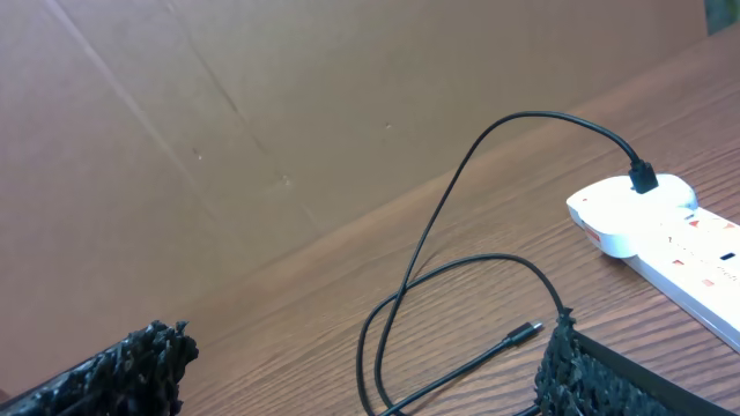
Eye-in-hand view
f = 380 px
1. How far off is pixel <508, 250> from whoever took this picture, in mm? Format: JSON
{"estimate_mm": 388}
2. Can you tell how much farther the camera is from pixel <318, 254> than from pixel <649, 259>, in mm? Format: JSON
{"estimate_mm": 347}
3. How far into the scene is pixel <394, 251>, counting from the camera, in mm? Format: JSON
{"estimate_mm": 502}
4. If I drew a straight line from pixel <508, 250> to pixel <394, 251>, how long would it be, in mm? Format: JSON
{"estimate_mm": 158}
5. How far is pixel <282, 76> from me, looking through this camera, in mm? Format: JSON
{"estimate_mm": 569}
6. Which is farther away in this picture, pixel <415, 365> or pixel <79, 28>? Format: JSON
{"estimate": "pixel <79, 28>"}
